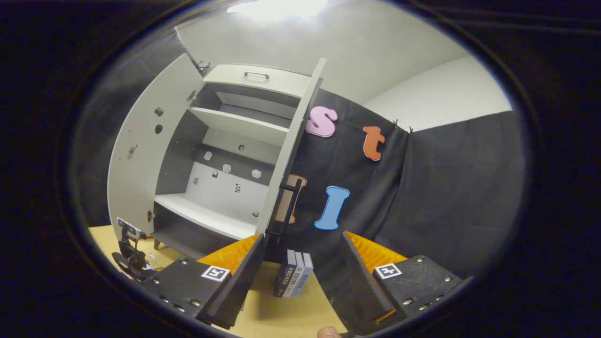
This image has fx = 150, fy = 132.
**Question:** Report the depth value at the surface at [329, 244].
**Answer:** Around 88.7 centimetres

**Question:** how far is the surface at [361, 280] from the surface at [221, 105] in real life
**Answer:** Around 90.2 centimetres

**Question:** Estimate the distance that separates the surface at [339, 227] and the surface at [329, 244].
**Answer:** Around 15.0 centimetres

